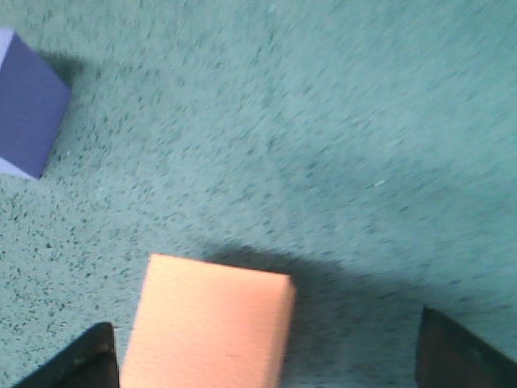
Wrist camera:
Question: Would the purple cube seen at (x=11, y=101) remain out of reach after the fingertips travel 40 cm straight toward it? Return JSON.
Answer: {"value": false}

Question: Quick one: is the orange cube seen at (x=208, y=339) right or left of the gripper in the frame? Return JSON.
Answer: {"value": "left"}

Question: Tell me if the orange cube seen at (x=208, y=339) is up or down from the purple cube seen at (x=11, y=101) in this photo. Return JSON.
Answer: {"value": "down"}

